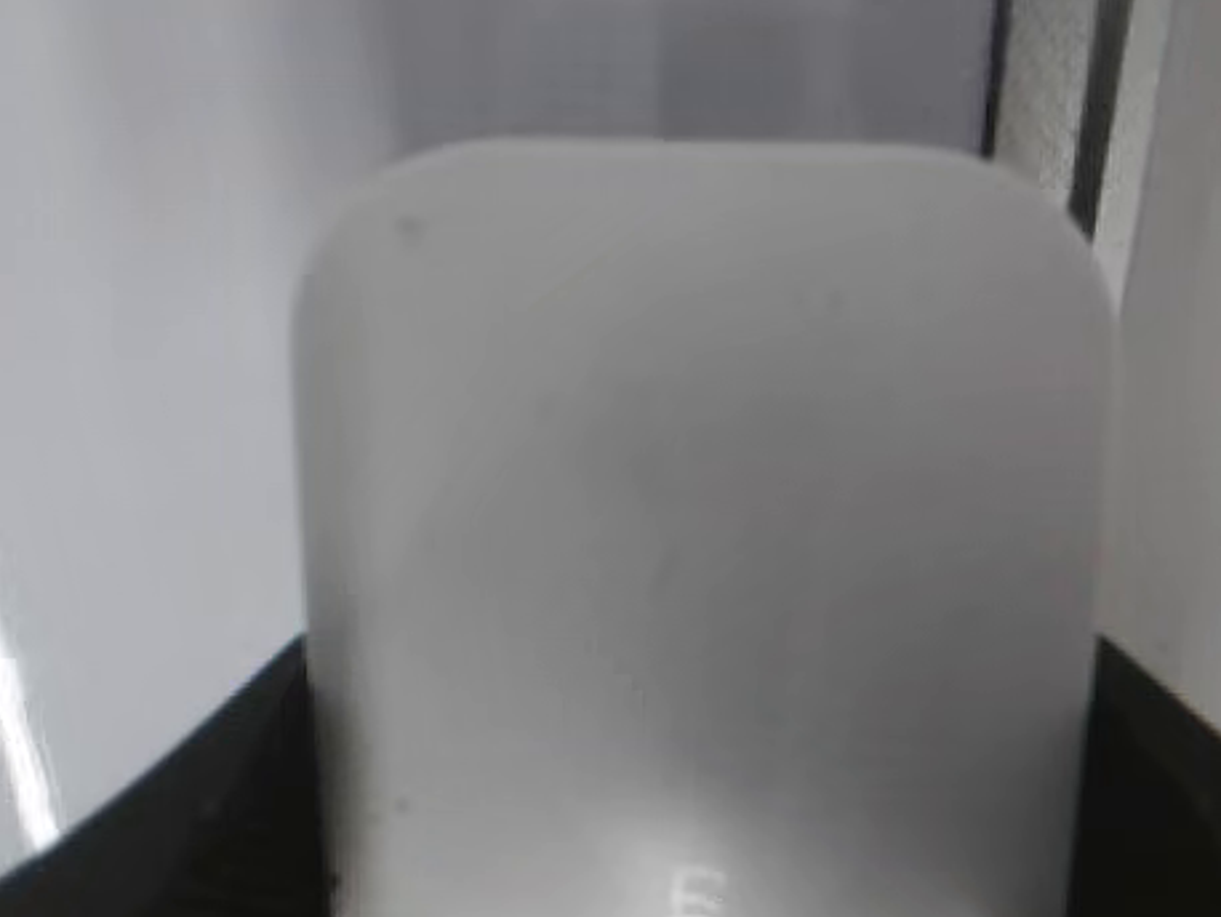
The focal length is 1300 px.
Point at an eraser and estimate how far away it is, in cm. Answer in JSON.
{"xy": [702, 649], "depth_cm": 9.9}
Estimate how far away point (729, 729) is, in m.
0.100
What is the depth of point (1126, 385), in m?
0.173
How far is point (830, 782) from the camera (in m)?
0.101
